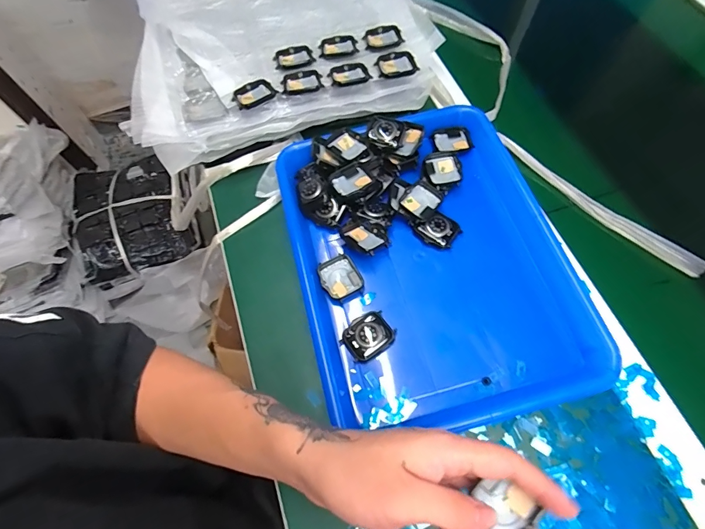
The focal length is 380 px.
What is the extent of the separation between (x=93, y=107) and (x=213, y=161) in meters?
1.256

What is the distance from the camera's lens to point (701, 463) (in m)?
0.312

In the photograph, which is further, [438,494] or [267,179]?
[267,179]

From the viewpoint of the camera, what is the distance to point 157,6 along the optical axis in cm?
50.0

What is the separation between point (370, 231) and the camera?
0.401 metres

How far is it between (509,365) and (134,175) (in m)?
1.108

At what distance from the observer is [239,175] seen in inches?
17.95

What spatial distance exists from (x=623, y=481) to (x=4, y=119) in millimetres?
1484

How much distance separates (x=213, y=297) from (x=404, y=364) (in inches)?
33.14

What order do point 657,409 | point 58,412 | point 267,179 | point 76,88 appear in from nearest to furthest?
point 58,412
point 657,409
point 267,179
point 76,88

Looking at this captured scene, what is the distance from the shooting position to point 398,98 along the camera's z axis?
17.86 inches

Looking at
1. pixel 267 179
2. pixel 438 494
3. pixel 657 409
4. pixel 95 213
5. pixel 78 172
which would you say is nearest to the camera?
pixel 438 494

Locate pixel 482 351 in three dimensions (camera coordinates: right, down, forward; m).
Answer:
(0.121, 0.081, 0.356)

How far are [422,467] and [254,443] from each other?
4.23 inches

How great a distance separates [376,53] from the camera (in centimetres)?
45.9

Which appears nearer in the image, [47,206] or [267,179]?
[267,179]

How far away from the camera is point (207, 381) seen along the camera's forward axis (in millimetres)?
297

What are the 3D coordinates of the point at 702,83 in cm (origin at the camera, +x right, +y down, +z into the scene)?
(72.9, -37.7, 79.9)

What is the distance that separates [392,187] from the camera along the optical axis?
0.412 m

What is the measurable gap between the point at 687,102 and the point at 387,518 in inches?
42.57

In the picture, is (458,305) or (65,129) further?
(65,129)

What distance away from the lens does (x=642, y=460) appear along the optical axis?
0.313 metres

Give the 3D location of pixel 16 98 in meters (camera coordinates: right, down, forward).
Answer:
(-0.895, -0.442, 1.023)
